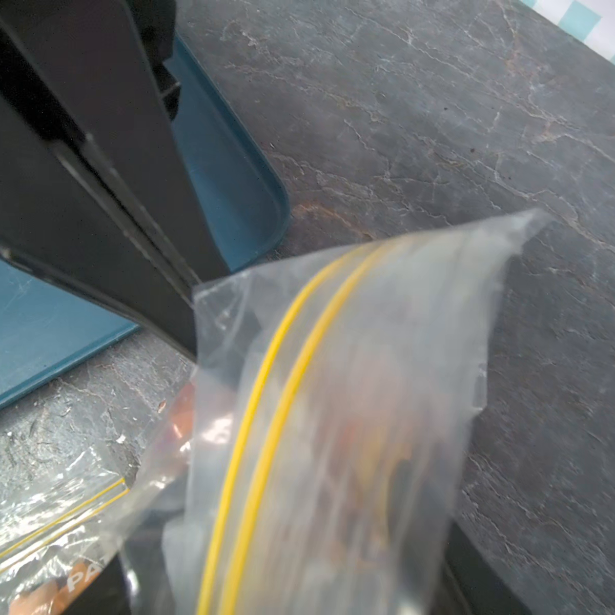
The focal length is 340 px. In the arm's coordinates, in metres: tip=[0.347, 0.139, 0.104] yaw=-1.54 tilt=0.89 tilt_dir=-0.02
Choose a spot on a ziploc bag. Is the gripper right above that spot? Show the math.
Ziploc bag: pixel (19, 567)
Spot straight below the gripper: (281, 480)
Offset right in the picture: about -0.123 m
Offset up in the picture: about -0.035 m
Picture right, in the arm's axes = (cos(yaw), sin(yaw)) = (cos(-1.54), sin(-1.54)) = (0.031, -1.000)
Picture up, in the arm's axes = (-sin(yaw), cos(yaw)) = (1.000, 0.031)
Move = offset right * picture right + offset up * picture up = -0.123 * (0.031, -1.000) + (-0.035) * (1.000, 0.031) = (-0.039, 0.122) m
Target = tip + move = (0.347, 0.139) + (-0.039, 0.122) = (0.308, 0.261) m
Length of the move = sqrt((-0.039)^2 + 0.122^2) = 0.128 m
Lined up (within 0.02 m)? 0.128 >= 0.02, so no
